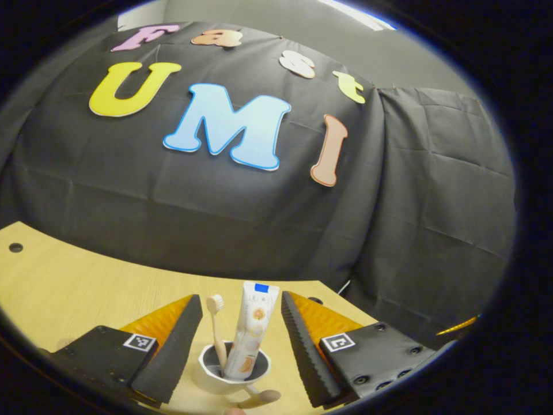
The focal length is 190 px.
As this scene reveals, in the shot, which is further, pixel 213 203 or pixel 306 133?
pixel 306 133

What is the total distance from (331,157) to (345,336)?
0.822 metres

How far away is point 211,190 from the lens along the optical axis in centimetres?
60.0

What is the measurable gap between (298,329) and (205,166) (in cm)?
60.6

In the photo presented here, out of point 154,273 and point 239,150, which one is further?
point 239,150

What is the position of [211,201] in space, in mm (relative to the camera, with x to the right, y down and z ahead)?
(-224, -25, 605)

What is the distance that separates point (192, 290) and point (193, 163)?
1.497 ft

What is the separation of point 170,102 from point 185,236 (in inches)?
22.55

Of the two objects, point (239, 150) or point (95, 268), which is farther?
point (239, 150)

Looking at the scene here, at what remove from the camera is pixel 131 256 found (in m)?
0.495

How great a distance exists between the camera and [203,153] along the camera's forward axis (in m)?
0.569

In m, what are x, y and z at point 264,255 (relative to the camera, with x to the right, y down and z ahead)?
(-0.044, 0.224, 0.732)

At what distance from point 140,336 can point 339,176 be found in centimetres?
87.9

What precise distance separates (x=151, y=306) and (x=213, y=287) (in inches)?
8.31

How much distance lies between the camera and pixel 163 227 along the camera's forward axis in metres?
0.544

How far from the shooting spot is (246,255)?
69.7 cm

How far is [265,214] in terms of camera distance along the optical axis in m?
0.698

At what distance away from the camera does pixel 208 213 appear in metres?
0.607

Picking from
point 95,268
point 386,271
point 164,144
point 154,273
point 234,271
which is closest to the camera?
point 95,268

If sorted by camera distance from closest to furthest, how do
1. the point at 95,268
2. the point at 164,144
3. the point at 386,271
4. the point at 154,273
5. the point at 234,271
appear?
the point at 95,268 < the point at 154,273 < the point at 164,144 < the point at 234,271 < the point at 386,271

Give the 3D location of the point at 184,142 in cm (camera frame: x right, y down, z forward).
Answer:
(-30.6, -26.2, 54.1)

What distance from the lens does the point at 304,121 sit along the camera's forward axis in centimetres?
71.1

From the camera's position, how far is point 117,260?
1.230 ft
